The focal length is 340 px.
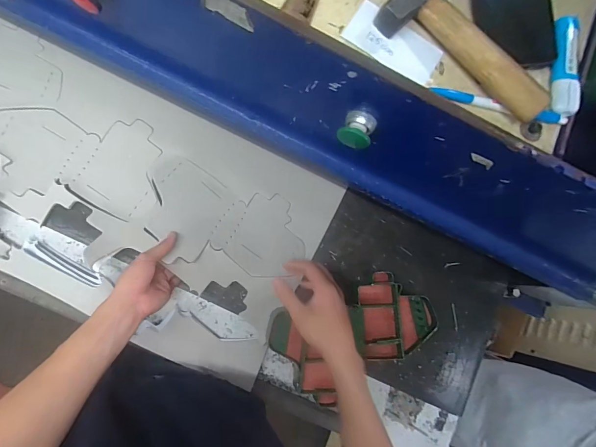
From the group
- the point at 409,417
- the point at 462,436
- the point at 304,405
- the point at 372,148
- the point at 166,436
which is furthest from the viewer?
the point at 462,436

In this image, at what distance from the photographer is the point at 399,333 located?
612mm

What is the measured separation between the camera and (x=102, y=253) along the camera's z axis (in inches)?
19.48

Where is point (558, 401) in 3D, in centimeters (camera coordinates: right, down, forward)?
(68.4, 47.4, 97.4)

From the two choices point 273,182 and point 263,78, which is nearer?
point 263,78

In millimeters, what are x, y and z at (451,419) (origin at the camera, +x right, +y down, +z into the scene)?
(287, 372, 675)

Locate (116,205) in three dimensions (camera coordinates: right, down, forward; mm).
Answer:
(-305, -30, 534)

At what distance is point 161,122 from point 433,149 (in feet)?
1.446

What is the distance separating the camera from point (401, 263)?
2.183 ft

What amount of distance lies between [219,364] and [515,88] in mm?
542

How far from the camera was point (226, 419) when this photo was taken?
1.243 feet

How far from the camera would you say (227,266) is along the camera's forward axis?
21.52 inches

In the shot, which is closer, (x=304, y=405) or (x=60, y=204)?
(x=60, y=204)

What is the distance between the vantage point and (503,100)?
1.072 feet

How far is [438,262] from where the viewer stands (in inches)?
26.63

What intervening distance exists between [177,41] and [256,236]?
12.47 inches

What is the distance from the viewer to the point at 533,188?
388 mm

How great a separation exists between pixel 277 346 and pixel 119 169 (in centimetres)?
40.4

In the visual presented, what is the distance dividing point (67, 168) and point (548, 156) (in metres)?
0.645

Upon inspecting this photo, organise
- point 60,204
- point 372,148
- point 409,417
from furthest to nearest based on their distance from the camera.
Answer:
point 409,417
point 60,204
point 372,148

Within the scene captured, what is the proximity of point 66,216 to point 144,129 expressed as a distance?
19.6 cm

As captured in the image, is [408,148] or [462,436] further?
[462,436]

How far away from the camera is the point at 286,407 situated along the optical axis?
0.589 metres
